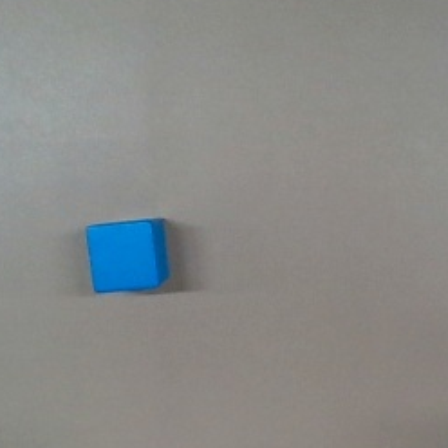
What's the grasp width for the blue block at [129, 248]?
5.8 cm

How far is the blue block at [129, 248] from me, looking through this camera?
50.4 cm

